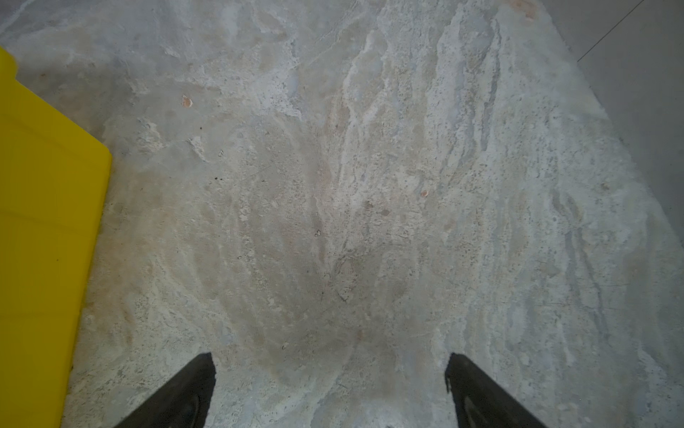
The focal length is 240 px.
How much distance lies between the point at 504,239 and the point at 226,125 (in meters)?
0.236

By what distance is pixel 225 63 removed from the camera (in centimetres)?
22.1

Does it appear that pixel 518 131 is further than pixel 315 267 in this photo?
Yes

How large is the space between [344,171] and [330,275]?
0.254 feet

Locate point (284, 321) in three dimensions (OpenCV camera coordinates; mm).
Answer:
(-39, 68, 159)

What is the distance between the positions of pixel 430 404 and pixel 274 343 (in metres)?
0.107

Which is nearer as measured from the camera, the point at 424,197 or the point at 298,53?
the point at 424,197

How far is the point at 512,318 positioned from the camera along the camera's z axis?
0.545 ft

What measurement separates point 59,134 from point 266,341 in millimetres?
177

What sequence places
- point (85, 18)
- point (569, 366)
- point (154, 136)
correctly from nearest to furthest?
point (569, 366) → point (154, 136) → point (85, 18)

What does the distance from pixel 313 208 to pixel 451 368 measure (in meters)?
0.127

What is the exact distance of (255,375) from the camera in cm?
14.8

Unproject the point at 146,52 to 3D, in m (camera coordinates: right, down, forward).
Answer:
(-0.180, -0.139, 0.220)

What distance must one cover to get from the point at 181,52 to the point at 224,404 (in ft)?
0.897

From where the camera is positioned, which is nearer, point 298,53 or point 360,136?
point 360,136

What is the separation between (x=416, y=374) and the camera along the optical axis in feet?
0.505

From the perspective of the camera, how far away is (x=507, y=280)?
174mm

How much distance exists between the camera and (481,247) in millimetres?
180

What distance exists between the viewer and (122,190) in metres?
0.181

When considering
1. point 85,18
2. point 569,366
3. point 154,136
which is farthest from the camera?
point 85,18

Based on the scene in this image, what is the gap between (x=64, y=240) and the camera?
0.457 ft

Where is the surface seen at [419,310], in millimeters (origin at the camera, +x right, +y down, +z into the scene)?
(53, 63, 165)

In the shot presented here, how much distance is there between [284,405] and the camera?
0.144m
